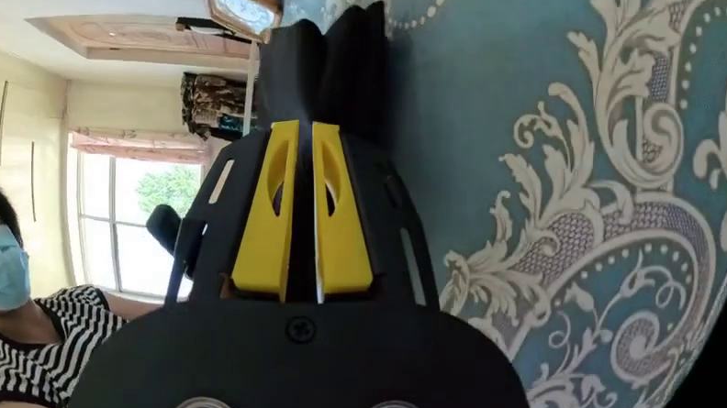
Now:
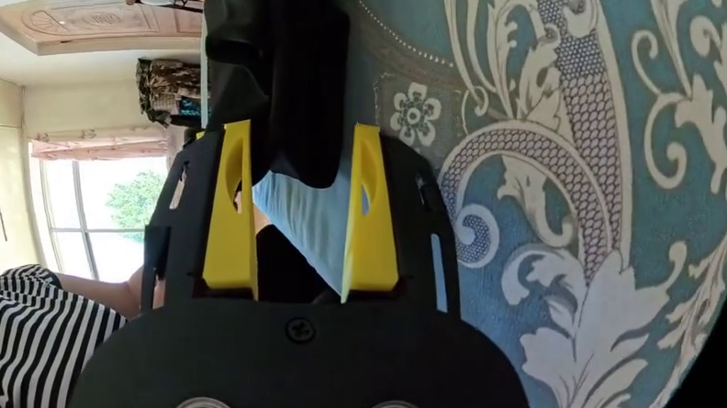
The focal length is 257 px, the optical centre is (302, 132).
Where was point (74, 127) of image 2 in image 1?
[116, 126]
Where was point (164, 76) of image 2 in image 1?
[208, 93]
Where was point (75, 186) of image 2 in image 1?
[110, 179]
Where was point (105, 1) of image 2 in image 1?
[154, 22]
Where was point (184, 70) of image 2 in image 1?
[228, 88]
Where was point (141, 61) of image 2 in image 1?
[187, 75]
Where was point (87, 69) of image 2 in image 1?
[134, 74]
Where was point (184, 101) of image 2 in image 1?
[225, 118]
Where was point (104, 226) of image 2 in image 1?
[132, 220]
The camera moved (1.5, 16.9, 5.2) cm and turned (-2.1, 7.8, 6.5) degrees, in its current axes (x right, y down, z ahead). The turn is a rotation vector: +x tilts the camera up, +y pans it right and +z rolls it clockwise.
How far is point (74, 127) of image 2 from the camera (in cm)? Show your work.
In image 1: (116, 126)
Lens distortion: too large to triangulate
Depth by eye: about 237.4 cm
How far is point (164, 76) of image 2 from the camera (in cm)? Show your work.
In image 1: (208, 93)
Lens distortion: too large to triangulate
Depth by eye: about 208.2 cm
